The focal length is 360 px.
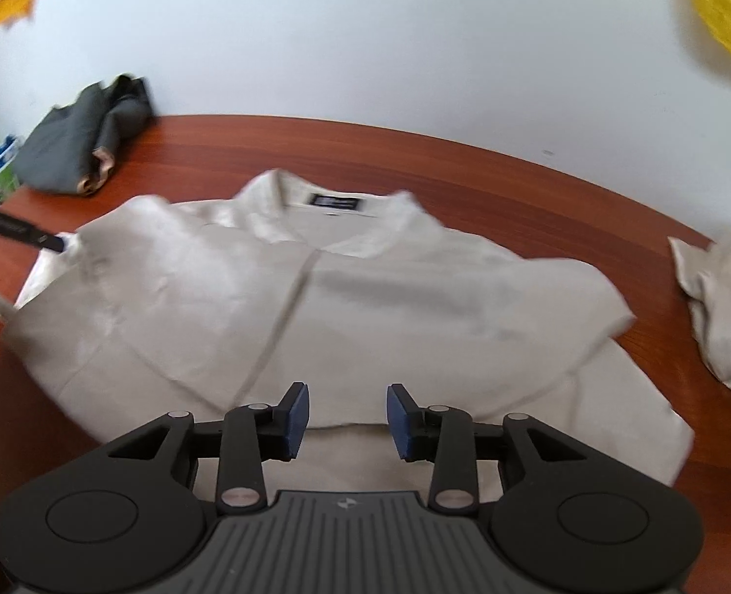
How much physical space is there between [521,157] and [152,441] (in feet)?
1.62

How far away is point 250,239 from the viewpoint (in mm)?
296

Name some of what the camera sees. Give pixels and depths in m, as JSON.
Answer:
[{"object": "cream shirt", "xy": [337, 305], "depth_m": 0.271}]

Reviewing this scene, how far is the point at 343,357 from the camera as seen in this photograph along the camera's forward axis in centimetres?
25.0

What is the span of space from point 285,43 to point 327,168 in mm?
220

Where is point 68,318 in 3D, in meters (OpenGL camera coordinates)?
(-0.287, -0.020, -0.269)

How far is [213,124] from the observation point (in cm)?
52.0

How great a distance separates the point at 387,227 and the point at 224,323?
0.539 ft

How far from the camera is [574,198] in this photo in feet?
1.25

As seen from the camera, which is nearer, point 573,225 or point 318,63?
point 573,225

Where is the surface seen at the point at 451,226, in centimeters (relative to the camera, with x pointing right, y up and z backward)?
(8.3, 6.7, -34.2)

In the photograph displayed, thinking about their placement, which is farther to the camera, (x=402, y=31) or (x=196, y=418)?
(x=402, y=31)

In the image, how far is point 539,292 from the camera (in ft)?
0.89

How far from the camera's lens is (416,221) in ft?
1.05

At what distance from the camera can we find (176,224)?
33.0cm

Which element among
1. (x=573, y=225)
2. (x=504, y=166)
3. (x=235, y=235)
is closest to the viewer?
(x=235, y=235)

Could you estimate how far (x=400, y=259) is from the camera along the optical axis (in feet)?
1.00

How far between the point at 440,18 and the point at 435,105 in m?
0.12
